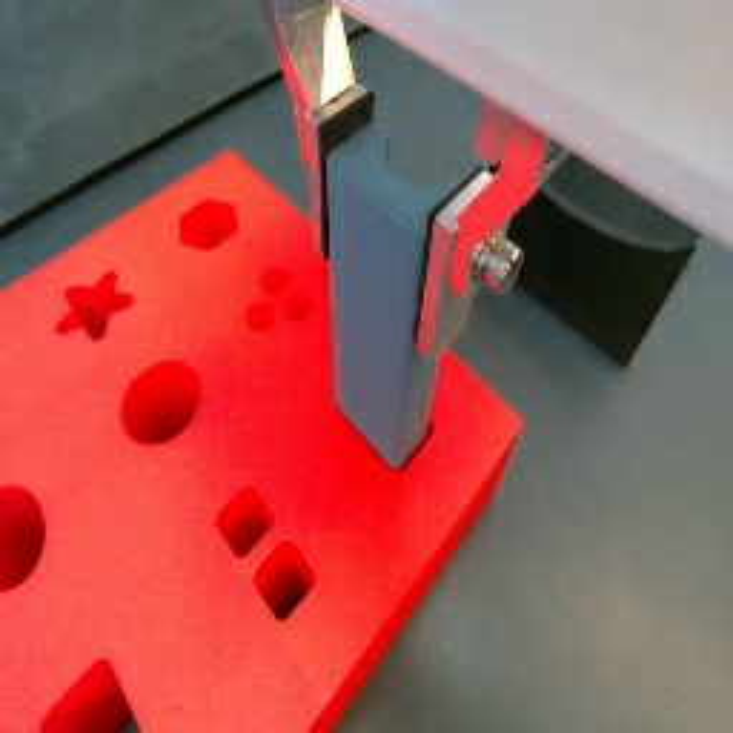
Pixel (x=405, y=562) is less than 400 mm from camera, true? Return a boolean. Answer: true
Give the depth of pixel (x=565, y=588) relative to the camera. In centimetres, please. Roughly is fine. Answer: 21
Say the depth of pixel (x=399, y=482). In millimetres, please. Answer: 185
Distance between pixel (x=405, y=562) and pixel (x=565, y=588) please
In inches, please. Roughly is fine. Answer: 4
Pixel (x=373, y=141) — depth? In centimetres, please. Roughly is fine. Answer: 13
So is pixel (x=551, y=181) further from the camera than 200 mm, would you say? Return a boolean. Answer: true
